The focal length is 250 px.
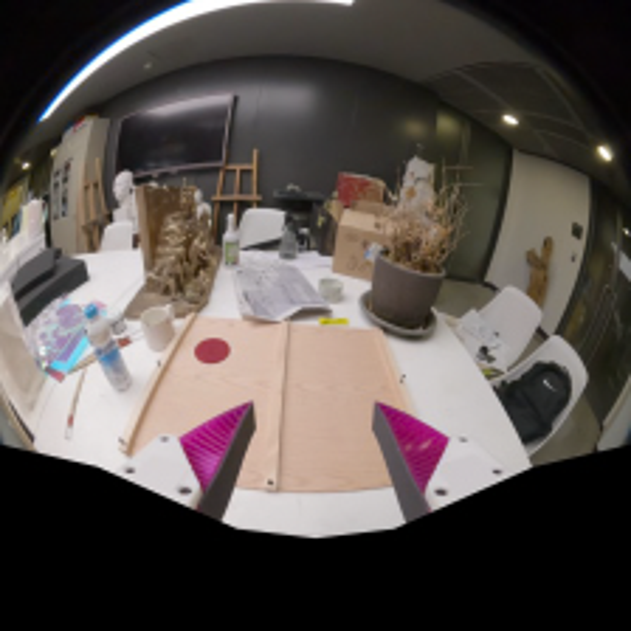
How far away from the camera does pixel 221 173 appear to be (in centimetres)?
212.5

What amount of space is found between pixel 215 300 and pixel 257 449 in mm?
535

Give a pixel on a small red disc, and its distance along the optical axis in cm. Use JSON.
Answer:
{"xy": [212, 350], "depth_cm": 55.7}

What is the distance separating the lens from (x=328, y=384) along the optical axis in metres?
0.52

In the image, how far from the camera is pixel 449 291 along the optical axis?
10.296 feet

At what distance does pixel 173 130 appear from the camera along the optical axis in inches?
66.28

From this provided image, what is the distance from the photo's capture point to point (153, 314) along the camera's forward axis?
0.54 m

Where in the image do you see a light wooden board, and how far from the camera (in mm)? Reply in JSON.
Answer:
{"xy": [297, 390], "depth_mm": 496}

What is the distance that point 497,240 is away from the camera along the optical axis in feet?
10.39

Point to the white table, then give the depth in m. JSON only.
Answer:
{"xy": [480, 423], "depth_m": 0.441}

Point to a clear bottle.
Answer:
(114, 356)

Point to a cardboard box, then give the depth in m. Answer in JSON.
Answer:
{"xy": [361, 238], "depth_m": 0.951}

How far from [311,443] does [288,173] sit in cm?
255.8

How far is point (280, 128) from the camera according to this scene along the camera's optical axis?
78.17 inches

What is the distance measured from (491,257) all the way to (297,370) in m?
4.28

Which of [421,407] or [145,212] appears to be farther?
[145,212]

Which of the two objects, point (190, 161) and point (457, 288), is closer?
point (190, 161)

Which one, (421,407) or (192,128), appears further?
(192,128)

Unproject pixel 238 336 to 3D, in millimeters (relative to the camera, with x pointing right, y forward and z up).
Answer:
(-205, 616, -58)

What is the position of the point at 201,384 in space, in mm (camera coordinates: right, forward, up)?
(-244, 465, -149)

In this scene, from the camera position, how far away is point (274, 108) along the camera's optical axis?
184.5cm

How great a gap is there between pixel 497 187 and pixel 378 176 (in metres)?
2.28

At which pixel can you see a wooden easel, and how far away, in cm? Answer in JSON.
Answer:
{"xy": [238, 187], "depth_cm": 224.0}
